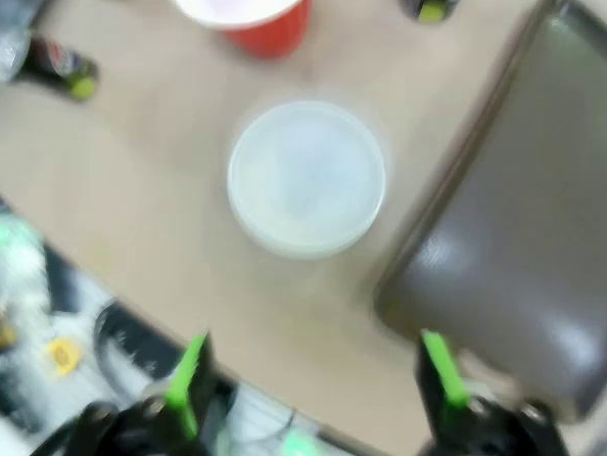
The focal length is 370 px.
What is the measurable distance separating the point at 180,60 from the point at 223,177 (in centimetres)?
12.5

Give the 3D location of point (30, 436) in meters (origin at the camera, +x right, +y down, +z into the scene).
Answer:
(-0.578, 0.429, 0.534)

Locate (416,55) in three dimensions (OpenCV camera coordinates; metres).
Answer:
(0.099, -0.153, 0.295)

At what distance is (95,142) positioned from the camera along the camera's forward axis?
1.089 ft

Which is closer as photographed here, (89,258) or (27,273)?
(89,258)

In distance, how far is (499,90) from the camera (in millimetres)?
280

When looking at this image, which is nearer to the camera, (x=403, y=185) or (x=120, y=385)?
(x=403, y=185)

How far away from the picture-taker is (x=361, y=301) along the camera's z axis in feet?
1.03

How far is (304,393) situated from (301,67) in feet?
0.98

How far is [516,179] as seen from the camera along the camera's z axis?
0.29 metres

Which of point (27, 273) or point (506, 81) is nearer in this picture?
point (506, 81)

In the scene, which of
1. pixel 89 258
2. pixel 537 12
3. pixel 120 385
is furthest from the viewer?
pixel 120 385

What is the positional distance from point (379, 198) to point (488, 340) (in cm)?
17.5

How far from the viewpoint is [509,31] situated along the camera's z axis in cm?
28.2

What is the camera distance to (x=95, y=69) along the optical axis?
1.057ft

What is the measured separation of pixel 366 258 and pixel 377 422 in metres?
0.17

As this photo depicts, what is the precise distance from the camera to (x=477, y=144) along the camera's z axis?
0.948 ft

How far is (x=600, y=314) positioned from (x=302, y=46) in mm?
393

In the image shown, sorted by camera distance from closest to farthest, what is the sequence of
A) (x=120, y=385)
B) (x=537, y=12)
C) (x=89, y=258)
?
(x=537, y=12)
(x=89, y=258)
(x=120, y=385)

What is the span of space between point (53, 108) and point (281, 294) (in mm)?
326

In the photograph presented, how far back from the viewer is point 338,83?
30.4 centimetres

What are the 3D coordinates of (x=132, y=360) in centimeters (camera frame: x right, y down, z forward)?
(-25.9, 19.8, 49.5)

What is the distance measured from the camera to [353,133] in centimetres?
27.5
